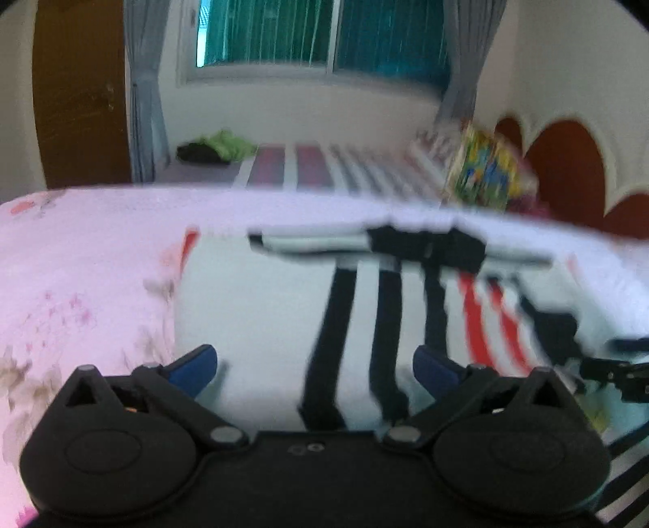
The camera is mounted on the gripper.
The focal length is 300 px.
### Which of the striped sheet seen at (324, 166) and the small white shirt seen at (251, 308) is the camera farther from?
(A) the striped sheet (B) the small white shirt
A

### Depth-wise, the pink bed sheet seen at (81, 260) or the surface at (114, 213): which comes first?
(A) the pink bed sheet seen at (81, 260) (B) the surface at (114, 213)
A

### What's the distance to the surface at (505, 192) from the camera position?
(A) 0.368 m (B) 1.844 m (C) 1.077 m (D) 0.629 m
C

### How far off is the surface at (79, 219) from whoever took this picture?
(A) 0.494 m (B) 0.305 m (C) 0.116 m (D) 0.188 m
B

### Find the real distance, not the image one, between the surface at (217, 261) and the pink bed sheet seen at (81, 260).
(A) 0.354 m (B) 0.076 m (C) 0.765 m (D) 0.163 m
D

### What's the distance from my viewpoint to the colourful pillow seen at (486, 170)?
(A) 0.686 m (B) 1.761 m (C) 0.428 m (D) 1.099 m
D

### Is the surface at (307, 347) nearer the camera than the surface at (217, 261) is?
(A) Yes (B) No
A

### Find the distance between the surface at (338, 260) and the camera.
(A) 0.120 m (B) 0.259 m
B

